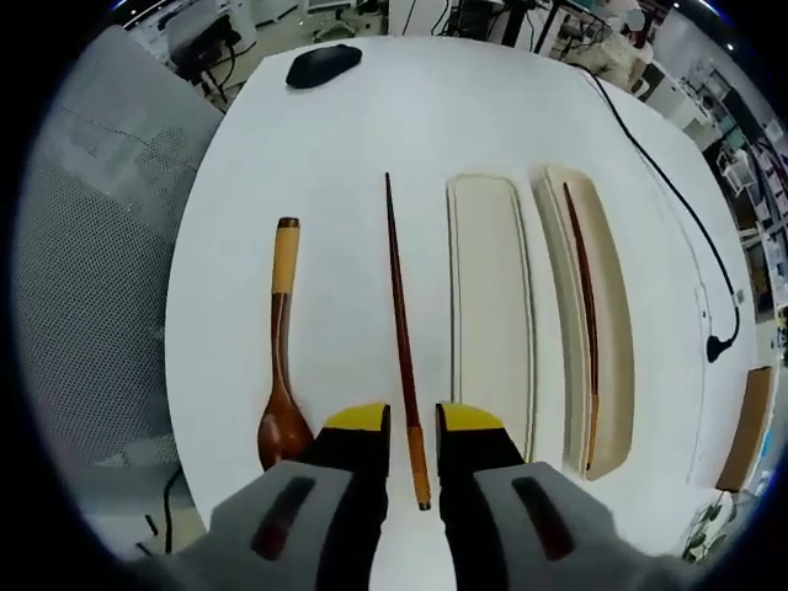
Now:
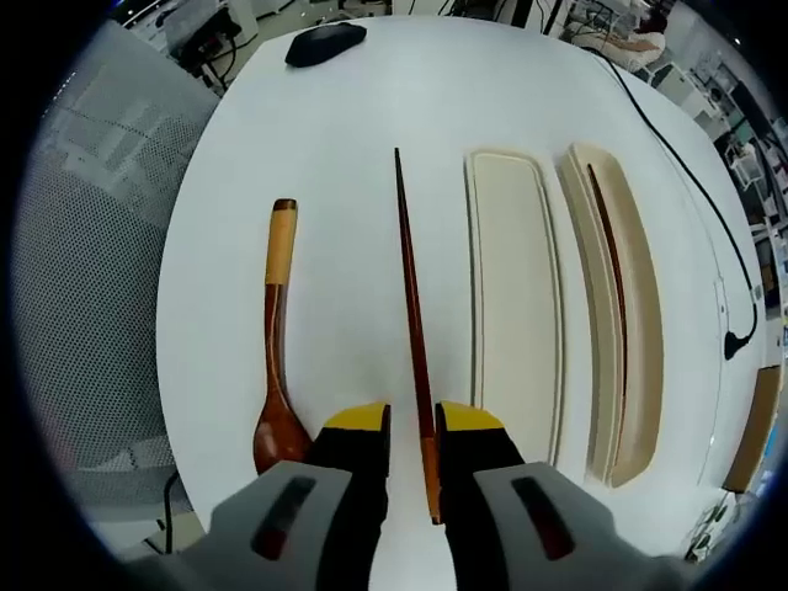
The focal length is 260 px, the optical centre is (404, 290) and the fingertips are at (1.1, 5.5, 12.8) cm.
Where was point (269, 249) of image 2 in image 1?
[274, 262]
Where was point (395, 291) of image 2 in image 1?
[385, 304]
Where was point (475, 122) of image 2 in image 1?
[458, 146]
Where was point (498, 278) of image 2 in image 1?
[474, 293]
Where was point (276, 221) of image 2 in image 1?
[280, 237]
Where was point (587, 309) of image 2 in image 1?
[559, 321]
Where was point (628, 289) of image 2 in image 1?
[598, 301]
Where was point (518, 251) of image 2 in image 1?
[494, 267]
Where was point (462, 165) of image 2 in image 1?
[444, 188]
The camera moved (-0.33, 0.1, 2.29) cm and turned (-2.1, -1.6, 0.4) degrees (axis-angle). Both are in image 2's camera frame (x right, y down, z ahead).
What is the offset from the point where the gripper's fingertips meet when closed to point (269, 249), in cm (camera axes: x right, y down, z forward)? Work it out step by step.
Match in image 1: (274, 262)
Lens distortion: small
Without the rotation = (274, 262) rotated by (2.1, 1.6, -0.4) degrees = (282, 254)
Shift in x = 282 - 269 = 13 px
Pixels from centre = 282 - 404 = -122 px
Depth = (focal length * move right - pixels from centre * move ahead) / shift = (260 * (-0.33) - (-122) * 2.29) / 13 = (-85.8 - (-279.38)) / 13 = 193.58 / 13 = 14.9 cm
Right of the camera ≈ -8.8 cm
Down from the camera ≈ -2.6 cm
Offset = (right, down, depth) - fingertips = (-8.8, -2.6, 14.9) - (1.1, 5.5, 12.8) = (-9.9, -8.1, 2.1) cm
Would the fingertips close on that exact spot? no
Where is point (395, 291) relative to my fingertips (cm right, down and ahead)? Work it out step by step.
Match in image 1: (385, 304)
Lens distortion: small
Without the rotation = (385, 304) rotated by (2.1, 1.6, -0.4) degrees = (392, 295)
Shift in y = 295 - 291 = 4 px, too small to triangulate
Depth by eye ≈ 14.0 cm
Right of the camera = (x - centre x) * depth / focal length = (395 - 404) * 14.0 / 260 = -0.5 cm
Down from the camera = (y - centre y) * depth / focal length = (291 - 290) * 14.0 / 260 = 0.1 cm
Offset = (right, down, depth) - fingertips = (-0.5, 0.1, 14.0) - (1.1, 5.5, 12.8) = (-1.6, -5.4, 1.2) cm
Would the fingertips close on that exact spot? no
